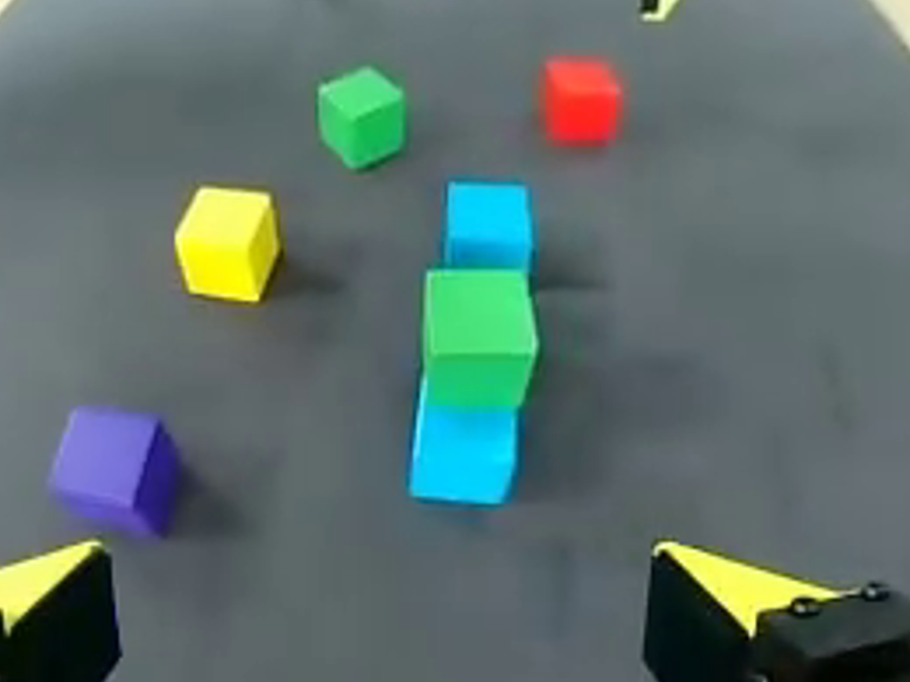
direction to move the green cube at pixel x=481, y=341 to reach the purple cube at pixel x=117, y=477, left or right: left
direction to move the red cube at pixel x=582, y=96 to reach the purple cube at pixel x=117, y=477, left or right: left
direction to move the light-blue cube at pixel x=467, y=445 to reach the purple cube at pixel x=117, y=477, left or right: left
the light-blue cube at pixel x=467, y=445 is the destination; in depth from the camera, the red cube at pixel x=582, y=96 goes closer
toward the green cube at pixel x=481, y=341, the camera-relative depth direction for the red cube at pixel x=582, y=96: closer
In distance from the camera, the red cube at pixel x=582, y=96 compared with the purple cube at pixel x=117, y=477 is farther.
